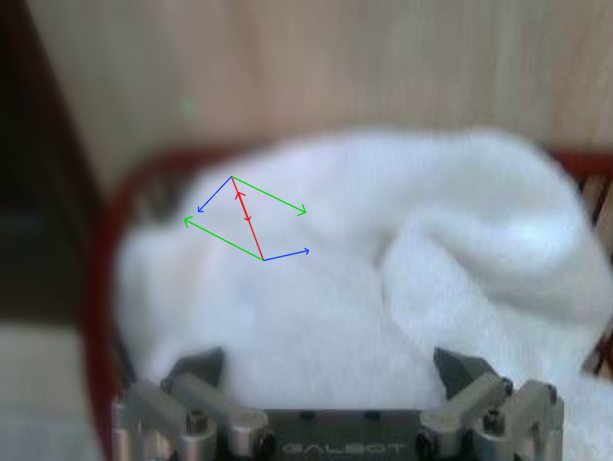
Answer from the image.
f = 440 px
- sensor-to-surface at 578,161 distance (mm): 292
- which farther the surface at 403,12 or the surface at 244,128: surface at 244,128
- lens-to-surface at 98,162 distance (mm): 362
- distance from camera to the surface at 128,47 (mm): 302
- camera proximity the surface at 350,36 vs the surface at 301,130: surface at 350,36
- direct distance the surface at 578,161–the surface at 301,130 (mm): 188
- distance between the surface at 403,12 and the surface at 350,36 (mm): 34
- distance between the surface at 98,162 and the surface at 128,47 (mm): 93
